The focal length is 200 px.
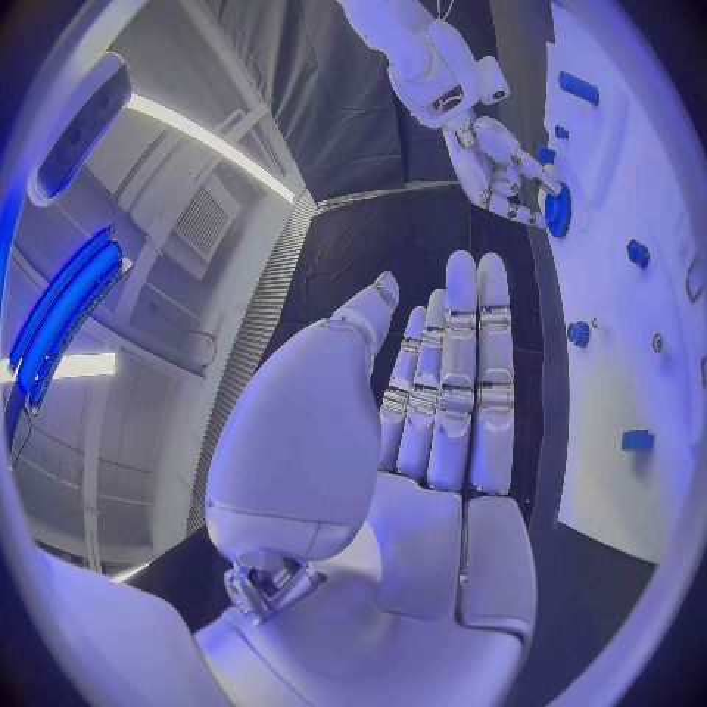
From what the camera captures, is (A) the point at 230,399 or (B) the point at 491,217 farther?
(A) the point at 230,399

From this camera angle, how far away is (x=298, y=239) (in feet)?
4.558

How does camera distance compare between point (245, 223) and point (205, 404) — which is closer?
point (205, 404)

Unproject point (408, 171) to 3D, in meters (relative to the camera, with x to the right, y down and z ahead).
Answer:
(0.343, -0.964, 1.058)

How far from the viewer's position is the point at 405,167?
1041 millimetres

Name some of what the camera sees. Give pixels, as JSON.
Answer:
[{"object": "gear", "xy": [557, 211]}]

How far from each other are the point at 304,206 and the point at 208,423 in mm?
1642

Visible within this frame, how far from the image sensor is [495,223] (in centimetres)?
74.1

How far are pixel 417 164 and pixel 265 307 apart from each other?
4.227ft

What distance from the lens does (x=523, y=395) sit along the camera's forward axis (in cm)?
53.6

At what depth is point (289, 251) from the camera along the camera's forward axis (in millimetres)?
1401

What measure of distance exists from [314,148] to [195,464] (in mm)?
2018

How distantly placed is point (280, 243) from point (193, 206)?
108.4 centimetres

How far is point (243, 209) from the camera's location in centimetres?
194.1

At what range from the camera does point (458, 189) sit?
891mm

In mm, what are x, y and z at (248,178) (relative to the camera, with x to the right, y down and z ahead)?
(-1343, -1771, 1893)

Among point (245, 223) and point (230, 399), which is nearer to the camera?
point (230, 399)

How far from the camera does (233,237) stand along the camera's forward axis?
72.42 inches
